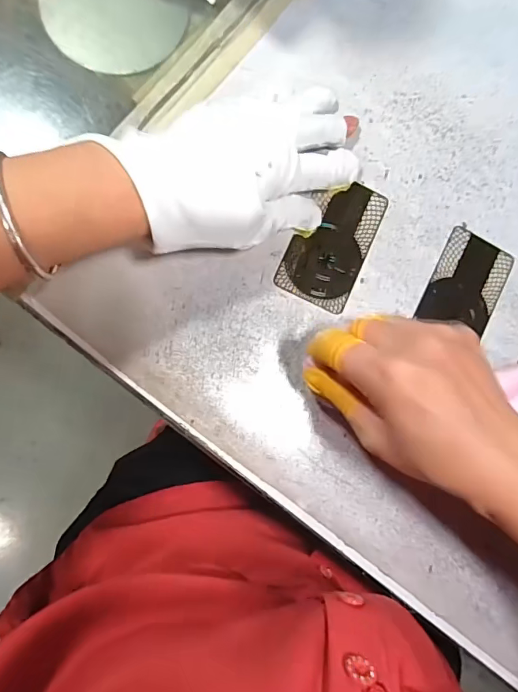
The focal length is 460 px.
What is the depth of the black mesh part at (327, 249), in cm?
29.6
